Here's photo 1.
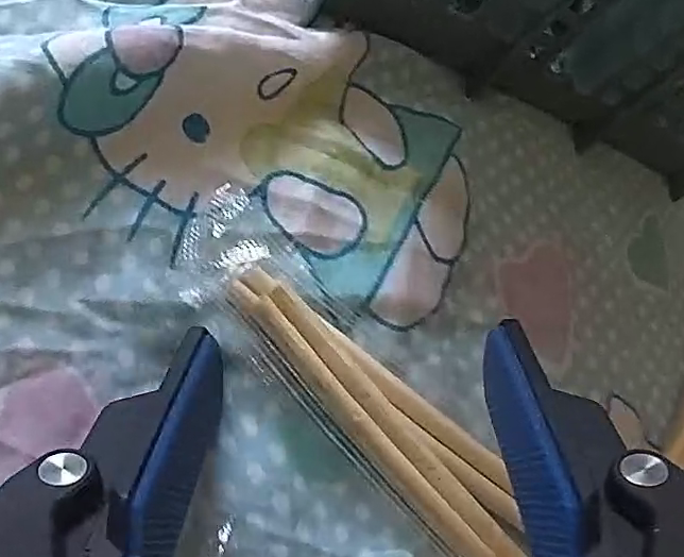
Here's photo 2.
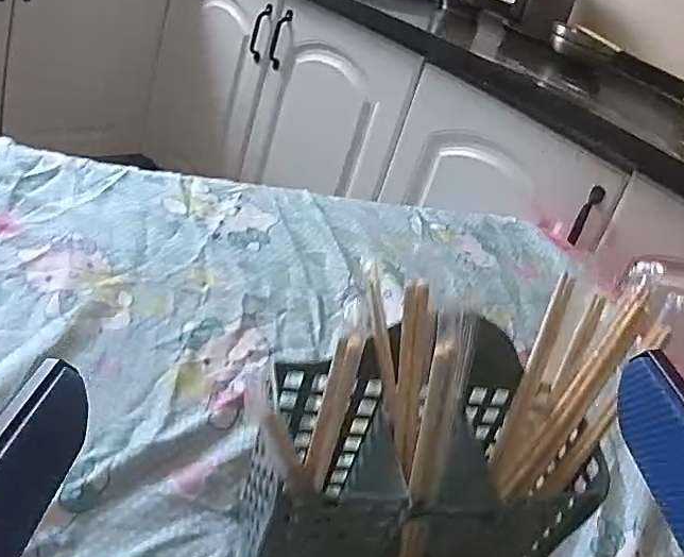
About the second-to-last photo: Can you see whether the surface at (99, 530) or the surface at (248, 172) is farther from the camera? The surface at (248, 172).
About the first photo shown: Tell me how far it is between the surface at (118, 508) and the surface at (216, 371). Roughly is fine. 4 centimeters.
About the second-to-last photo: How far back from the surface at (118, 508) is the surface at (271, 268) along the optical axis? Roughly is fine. 6 centimeters.
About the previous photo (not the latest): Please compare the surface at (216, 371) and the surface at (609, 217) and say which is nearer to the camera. The surface at (216, 371).
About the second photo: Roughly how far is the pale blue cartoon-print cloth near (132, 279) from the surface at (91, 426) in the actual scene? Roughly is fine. 17 centimeters.
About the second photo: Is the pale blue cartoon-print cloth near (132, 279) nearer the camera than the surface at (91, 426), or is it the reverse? The surface at (91, 426).
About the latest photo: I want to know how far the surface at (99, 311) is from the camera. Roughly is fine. 48 centimeters.
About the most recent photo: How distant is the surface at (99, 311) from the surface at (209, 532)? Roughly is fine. 21 centimeters.
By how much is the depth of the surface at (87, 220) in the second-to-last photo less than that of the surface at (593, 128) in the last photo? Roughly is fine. 69 centimeters.
